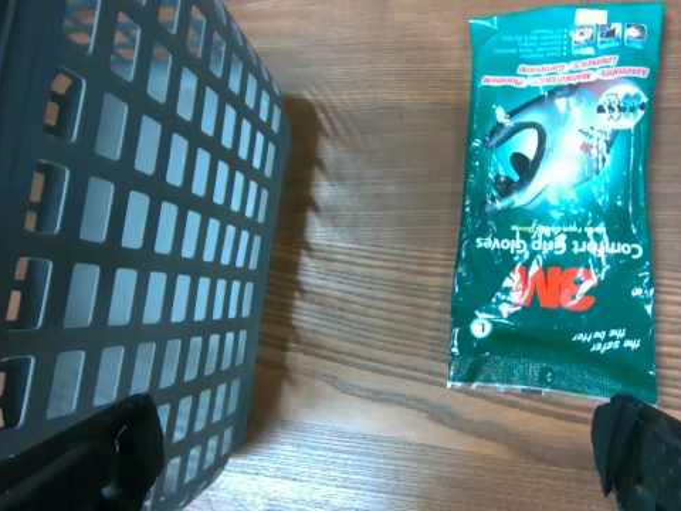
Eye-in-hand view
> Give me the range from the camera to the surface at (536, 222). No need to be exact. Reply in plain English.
Relative to the camera, the surface at (536, 222) sits at a depth of 0.33 m.
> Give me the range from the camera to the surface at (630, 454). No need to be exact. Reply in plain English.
Relative to the camera, the surface at (630, 454) sits at a depth of 0.08 m.
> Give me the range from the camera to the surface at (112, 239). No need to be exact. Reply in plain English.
Relative to the camera, the surface at (112, 239) sits at a depth of 0.21 m.
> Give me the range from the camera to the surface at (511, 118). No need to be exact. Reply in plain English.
Relative to the camera, the surface at (511, 118) sits at a depth of 0.34 m.
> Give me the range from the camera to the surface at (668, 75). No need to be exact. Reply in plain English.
Relative to the camera, the surface at (668, 75) sits at a depth of 0.32 m.
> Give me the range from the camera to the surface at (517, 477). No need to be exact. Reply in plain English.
Relative to the camera, the surface at (517, 477) sits at a depth of 0.33 m.
